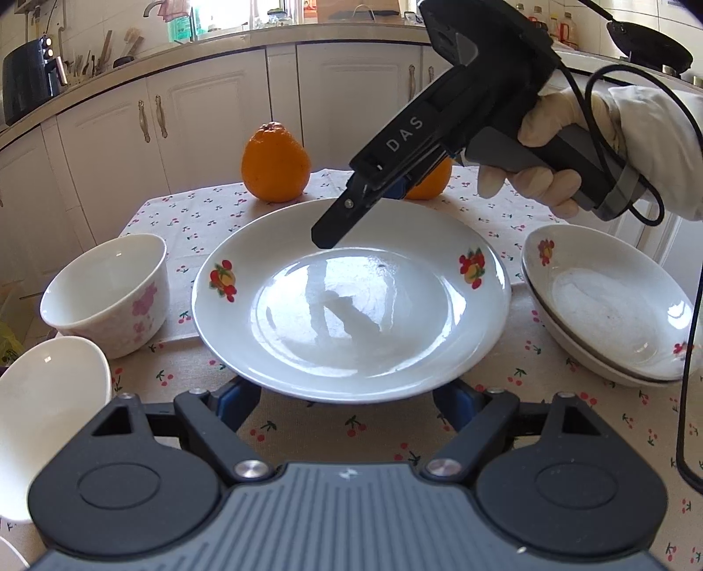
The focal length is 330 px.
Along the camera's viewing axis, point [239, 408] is 0.11 metres out.
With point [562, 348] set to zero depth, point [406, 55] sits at 0.59 metres.
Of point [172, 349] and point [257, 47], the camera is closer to point [172, 349].
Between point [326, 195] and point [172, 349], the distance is 0.26 metres.
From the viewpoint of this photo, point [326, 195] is 0.38 metres away.
